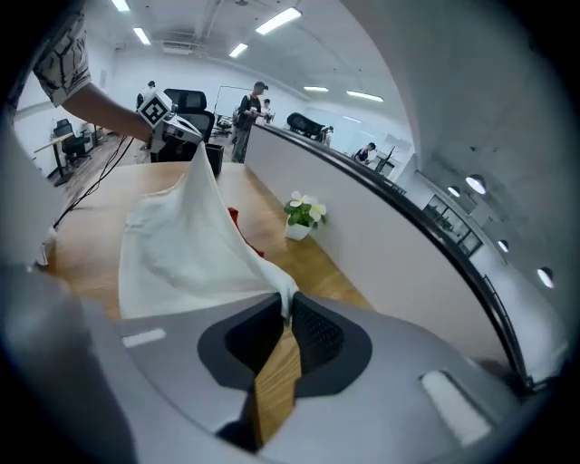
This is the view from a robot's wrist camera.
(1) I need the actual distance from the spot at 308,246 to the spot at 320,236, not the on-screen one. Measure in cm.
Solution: Roughly 5.2 cm in a straight line.
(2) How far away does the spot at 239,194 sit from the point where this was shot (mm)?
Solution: Maybe 514 mm.
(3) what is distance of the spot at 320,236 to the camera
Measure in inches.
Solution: Looks like 17.4 in.
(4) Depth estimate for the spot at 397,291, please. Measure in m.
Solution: Maybe 0.272 m.
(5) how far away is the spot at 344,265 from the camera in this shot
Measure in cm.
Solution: Approximately 38.6 cm.
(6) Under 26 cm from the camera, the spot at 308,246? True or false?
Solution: false
